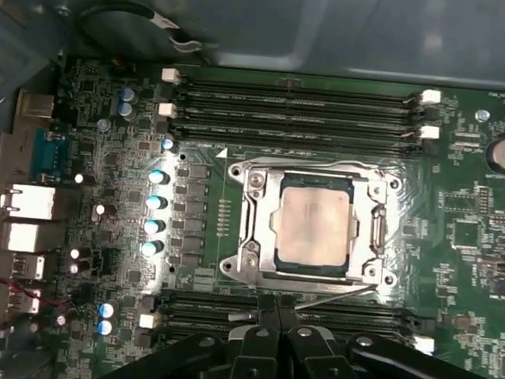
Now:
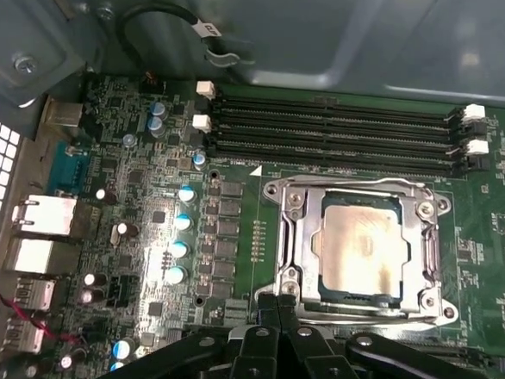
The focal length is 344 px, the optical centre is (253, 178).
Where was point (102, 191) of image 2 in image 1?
[79, 176]
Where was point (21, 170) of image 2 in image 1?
[2, 162]
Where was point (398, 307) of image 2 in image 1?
[344, 276]
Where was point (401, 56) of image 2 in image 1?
[357, 45]
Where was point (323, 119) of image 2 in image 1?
[286, 102]
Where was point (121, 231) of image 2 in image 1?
[99, 211]
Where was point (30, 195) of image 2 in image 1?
[14, 184]
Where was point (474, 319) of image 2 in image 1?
[411, 285]
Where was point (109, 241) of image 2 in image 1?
[91, 219]
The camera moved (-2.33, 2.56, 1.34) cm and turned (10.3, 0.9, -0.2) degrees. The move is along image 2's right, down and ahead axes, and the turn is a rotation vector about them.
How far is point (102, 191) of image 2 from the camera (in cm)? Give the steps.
Match in image 1: (79, 176)
Lens distortion: small
With the camera's turn undone = (79, 176) rotated by (-10.3, -0.9, 0.2) degrees = (69, 238)
Parallax in y = 238 − 191 = 47 px
Pixels from centre = 238 − 178 = 60 px
Depth = (focal length × move down − pixels from centre × move ahead) ÷ parallax = (344 × 2.56 − 60 × 1.34) ÷ 47 = (880.64 − 80.4) ÷ 47 = 800.24 ÷ 47 = 17.0 cm
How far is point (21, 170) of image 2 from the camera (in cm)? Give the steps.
Match in image 1: (2, 162)
Lens distortion: small
With the camera's turn undone = (2, 162) rotated by (-10.3, -0.9, 0.2) degrees = (-8, 223)
Parallax in y = 223 − 170 = 53 px
Pixels from centre = 223 − 178 = 45 px
Depth = (focal length × move down − pixels from centre × move ahead) ÷ parallax = (344 × 2.56 − 45 × 1.34) ÷ 53 = (880.64 − 60.3) ÷ 53 = 820.34 ÷ 53 = 15.5 cm
